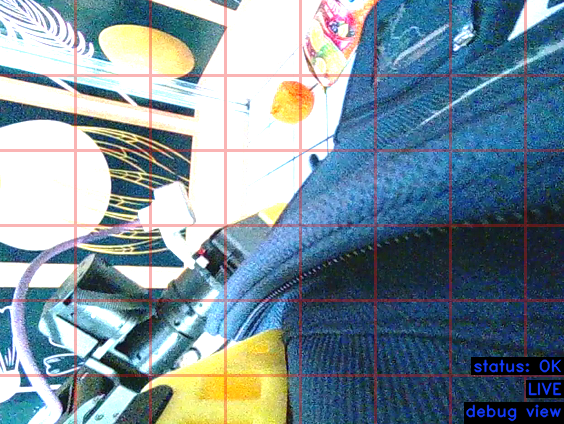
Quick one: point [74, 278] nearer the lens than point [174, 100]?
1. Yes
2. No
1

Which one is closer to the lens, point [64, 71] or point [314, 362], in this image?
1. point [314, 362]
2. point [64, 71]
1

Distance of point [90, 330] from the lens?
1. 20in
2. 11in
2

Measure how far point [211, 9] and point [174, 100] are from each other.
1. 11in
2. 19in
1

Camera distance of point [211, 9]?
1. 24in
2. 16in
1

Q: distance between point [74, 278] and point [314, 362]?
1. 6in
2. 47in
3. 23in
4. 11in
4

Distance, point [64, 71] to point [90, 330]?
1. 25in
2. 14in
1

